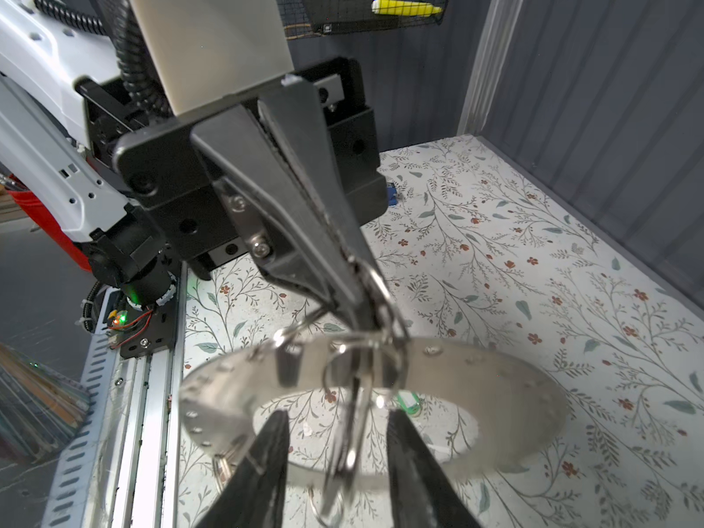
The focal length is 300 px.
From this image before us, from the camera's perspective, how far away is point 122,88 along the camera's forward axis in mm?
198

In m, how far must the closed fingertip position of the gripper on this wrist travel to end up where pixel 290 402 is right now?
0.300

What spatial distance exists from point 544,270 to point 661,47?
13.09 inches

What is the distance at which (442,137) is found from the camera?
825 mm

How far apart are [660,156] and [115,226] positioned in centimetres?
77.6

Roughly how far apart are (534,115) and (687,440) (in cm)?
57.3

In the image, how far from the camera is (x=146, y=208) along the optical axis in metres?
0.102

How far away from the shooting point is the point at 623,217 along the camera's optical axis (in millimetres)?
543

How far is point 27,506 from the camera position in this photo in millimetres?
296

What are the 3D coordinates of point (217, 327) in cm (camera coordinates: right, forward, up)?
(-19.9, 42.8, -8.7)

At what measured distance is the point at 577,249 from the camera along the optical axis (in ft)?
1.711

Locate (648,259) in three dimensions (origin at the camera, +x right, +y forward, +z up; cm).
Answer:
(49.9, 52.3, 0.8)

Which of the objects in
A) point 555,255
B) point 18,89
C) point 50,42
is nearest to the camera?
point 50,42

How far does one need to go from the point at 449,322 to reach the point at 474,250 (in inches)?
6.04

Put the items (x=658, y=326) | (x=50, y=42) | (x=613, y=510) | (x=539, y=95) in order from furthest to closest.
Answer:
1. (x=539, y=95)
2. (x=658, y=326)
3. (x=613, y=510)
4. (x=50, y=42)

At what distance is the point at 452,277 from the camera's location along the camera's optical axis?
19.10 inches

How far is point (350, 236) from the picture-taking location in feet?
0.238

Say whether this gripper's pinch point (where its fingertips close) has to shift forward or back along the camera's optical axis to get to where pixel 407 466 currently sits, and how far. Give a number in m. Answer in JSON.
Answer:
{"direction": "back", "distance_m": 0.019}

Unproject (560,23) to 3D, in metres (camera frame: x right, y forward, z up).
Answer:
(0.384, 0.555, 0.415)

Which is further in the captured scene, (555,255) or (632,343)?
(555,255)

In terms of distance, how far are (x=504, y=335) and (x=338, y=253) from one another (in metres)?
0.422

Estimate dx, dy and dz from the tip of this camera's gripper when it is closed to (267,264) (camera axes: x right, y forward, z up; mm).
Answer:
(-30, 27, 48)

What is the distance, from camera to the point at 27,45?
0.185 metres

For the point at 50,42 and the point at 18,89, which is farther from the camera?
the point at 18,89

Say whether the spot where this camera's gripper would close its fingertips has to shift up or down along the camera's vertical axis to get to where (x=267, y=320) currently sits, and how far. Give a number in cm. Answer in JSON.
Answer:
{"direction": "down", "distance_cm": 3.0}

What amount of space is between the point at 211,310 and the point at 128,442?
175 millimetres

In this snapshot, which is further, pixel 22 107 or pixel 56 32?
pixel 22 107
